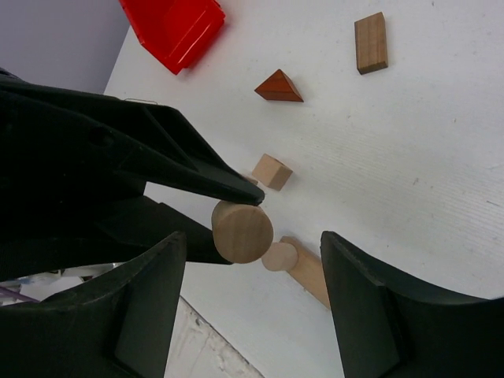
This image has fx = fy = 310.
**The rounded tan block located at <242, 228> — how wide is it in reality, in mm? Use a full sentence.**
Edge to edge, the rounded tan block located at <242, 228> spans 29 millimeters.

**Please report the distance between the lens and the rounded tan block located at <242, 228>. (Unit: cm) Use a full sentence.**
The rounded tan block located at <242, 228> lies at roughly 14.9 centimeters from the camera.

